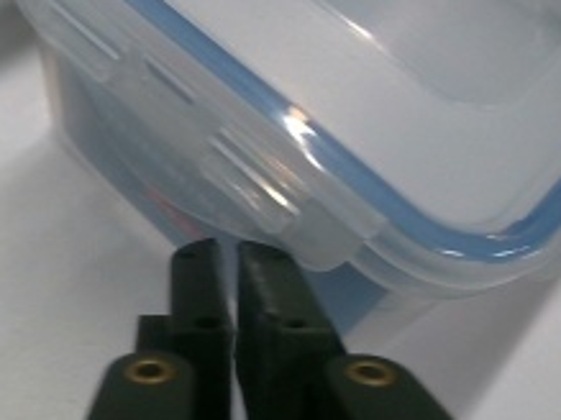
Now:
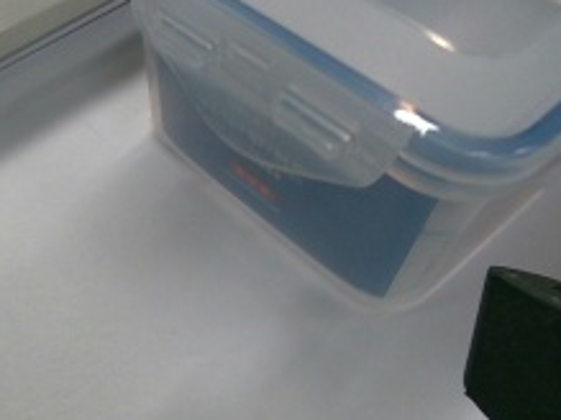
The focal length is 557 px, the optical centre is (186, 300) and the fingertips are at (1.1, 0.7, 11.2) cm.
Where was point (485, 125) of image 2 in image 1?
[464, 209]
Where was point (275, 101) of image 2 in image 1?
[202, 144]
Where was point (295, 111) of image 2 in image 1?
[228, 163]
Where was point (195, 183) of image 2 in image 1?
[103, 197]
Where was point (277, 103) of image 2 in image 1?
[205, 149]
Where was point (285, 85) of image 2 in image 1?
[215, 128]
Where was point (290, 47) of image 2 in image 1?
[224, 80]
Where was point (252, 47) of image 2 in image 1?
[172, 67]
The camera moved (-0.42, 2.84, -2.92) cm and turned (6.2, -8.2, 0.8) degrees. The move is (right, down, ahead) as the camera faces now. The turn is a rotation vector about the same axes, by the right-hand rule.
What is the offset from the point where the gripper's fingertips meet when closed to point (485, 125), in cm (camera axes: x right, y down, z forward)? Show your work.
In image 1: (464, 209)
Lens distortion: small
Without the rotation = (464, 209) rotated by (-6.2, 8.2, -0.8) degrees = (567, 260)
Parallax in y = 260 − 125 = 135 px
Pixels from centre = 260 − 300 = -40 px
Depth = (focal length × move down − pixels from centre × move ahead) / parallax = (557 × 2.84 − (-40) × (-2.92)) / 135 = (1581.88 − 116.8) / 135 = 1465.08 / 135 = 10.9 cm
Right of the camera = (x − centre x) × depth / focal length = (485 − 186) × 10.9 / 557 = 5.9 cm
Down from the camera = (y − centre y) × depth / focal length = (125 − 300) × 10.9 / 557 = -3.4 cm
From the fingertips = (right, down, depth) − fingertips = (5.9, -3.4, 10.9) − (1.1, 0.7, 11.2) = (4.8, -4.1, -0.3) cm
If I closed now, would that point be between the fingertips? no
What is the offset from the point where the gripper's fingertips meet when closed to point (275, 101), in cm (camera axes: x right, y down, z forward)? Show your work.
In image 1: (202, 144)
Lens distortion: small
Without the rotation = (202, 144) rotated by (-6.2, 8.2, -0.8) degrees = (280, 205)
Parallax in y = 205 − 101 = 104 px
Pixels from centre = 205 − 300 = -95 px
Depth = (focal length × move down − pixels from centre × move ahead) / parallax = (557 × 2.84 − (-95) × (-2.92)) / 104 = (1581.88 − 277.4) / 104 = 1304.48 / 104 = 12.5 cm
Right of the camera = (x − centre x) × depth / focal length = (275 − 186) × 12.5 / 557 = 2.0 cm
Down from the camera = (y − centre y) × depth / focal length = (101 − 300) × 12.5 / 557 = -4.5 cm
From the fingertips = (right, down, depth) − fingertips = (2.0, -4.5, 12.5) − (1.1, 0.7, 11.2) = (0.9, -5.2, 1.3) cm
If I closed now, would that point be between the fingertips? no
